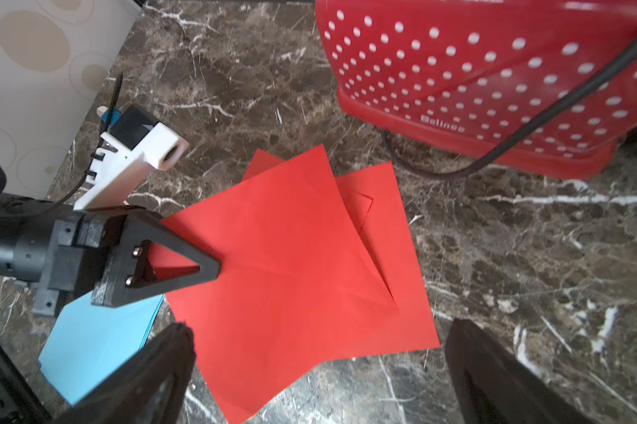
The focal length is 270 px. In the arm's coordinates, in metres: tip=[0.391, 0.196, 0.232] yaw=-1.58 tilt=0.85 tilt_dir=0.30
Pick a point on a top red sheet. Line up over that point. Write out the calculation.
Top red sheet: at (282, 241)
Where the gripper would land: (387, 299)
Gap right in the picture ≈ -0.078 m
Gap up in the picture ≈ 0.047 m
Picture right, in the arm's axes = (cos(yaw), sin(yaw)) = (cos(-1.58), sin(-1.58)) = (-0.009, -1.000)
Picture up, in the arm's axes = (-sin(yaw), cos(yaw)) = (1.000, -0.009)
Move = gap right × picture right + gap up × picture up = -0.078 × (-0.009, -1.000) + 0.047 × (1.000, -0.009) = (0.048, 0.078) m
Target = tip + move = (0.391, 0.196) + (0.048, 0.078) = (0.439, 0.274) m
Distance to move = √(0.048² + 0.078²) = 0.092 m
Lined up already (within 0.02 m)? 0.092 ≥ 0.02, so no
